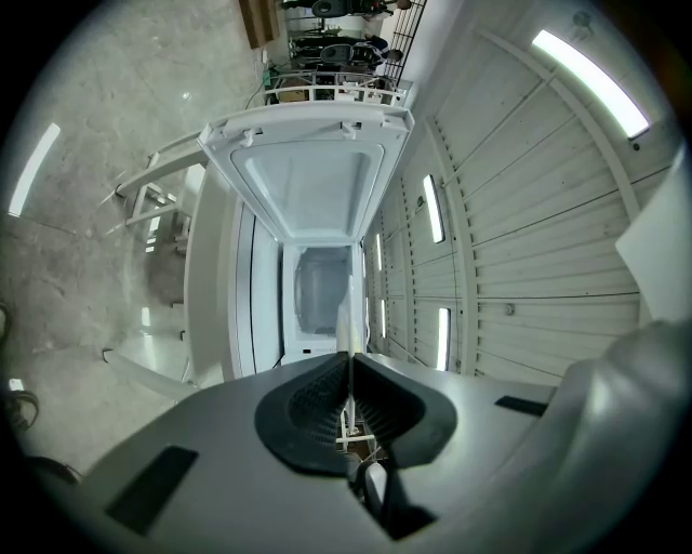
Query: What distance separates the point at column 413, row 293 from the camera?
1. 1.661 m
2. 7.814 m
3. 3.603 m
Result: 3.
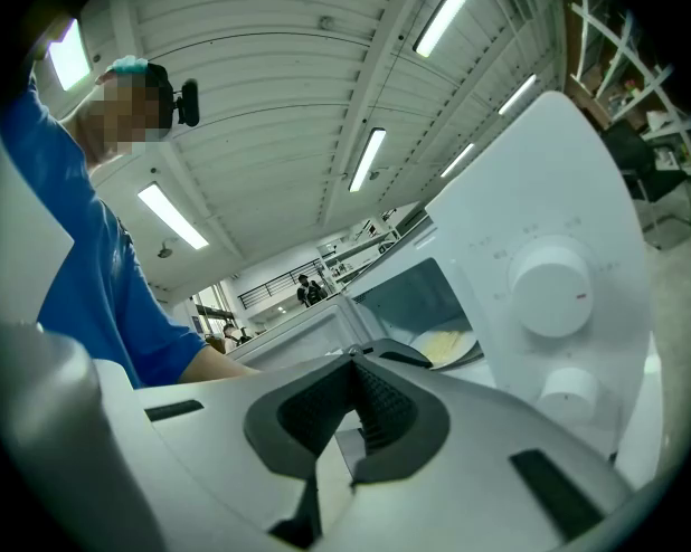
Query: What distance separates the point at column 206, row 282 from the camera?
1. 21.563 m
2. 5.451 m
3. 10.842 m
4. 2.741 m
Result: 4.
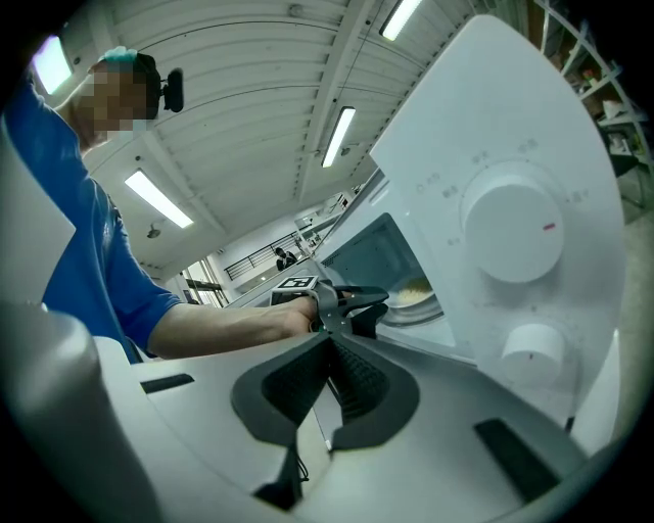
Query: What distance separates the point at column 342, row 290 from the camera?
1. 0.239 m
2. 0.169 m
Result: 1.
